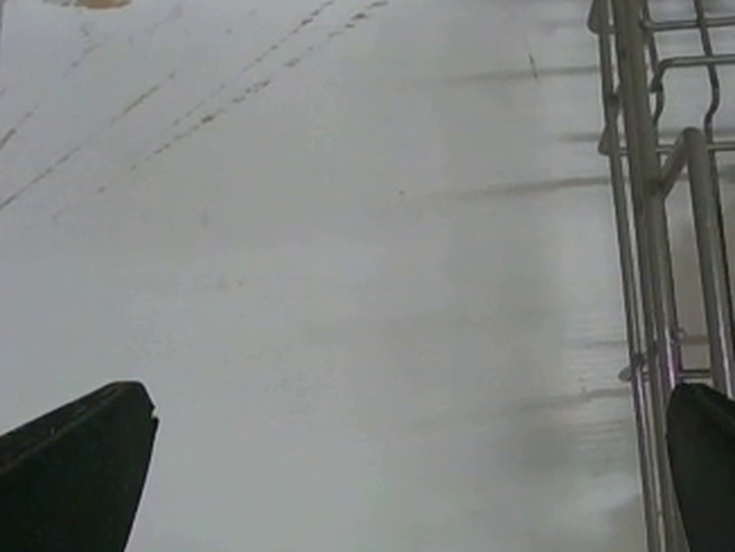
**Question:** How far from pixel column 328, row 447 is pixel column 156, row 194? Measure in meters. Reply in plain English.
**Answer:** Straight-line distance, pixel column 156, row 194 to pixel column 328, row 447: 0.160 m.

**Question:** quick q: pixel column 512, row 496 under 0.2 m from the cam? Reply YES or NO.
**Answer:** NO

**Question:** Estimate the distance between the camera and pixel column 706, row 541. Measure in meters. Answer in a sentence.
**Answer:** Looking through the camera, pixel column 706, row 541 is about 0.123 m away.

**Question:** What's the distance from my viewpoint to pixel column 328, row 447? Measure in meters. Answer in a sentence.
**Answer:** The camera is separated from pixel column 328, row 447 by 0.433 m.

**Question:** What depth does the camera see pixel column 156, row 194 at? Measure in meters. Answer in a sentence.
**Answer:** The camera sees pixel column 156, row 194 at a depth of 0.475 m.

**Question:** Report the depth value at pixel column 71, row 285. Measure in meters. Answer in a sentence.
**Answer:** The depth of pixel column 71, row 285 is 0.469 m.

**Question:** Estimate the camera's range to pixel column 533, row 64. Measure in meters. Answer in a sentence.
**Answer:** Pixel column 533, row 64 sits 0.465 m from the camera.

